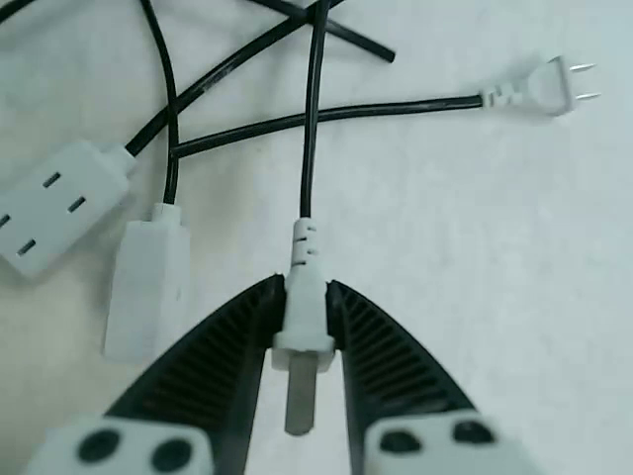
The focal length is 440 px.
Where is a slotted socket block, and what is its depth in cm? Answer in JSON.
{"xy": [54, 204], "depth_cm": 15.1}
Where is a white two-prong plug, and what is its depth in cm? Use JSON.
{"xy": [302, 332], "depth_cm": 11.7}
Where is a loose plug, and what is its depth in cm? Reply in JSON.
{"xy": [538, 92], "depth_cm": 19.7}
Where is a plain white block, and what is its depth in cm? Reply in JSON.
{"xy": [145, 287], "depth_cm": 14.8}
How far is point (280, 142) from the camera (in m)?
0.182
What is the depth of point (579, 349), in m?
0.196
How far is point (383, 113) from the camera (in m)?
0.184
